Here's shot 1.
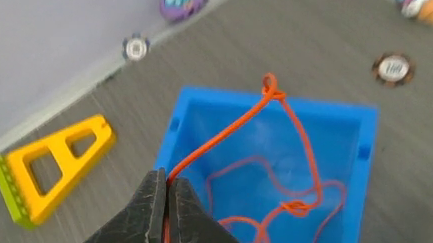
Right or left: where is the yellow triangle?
left
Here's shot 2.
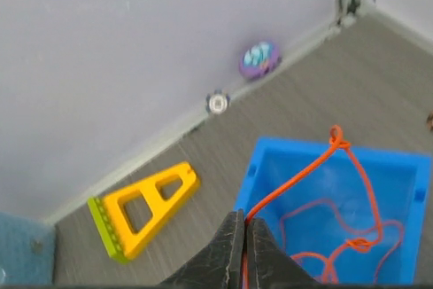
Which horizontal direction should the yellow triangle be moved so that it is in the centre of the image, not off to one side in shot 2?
right
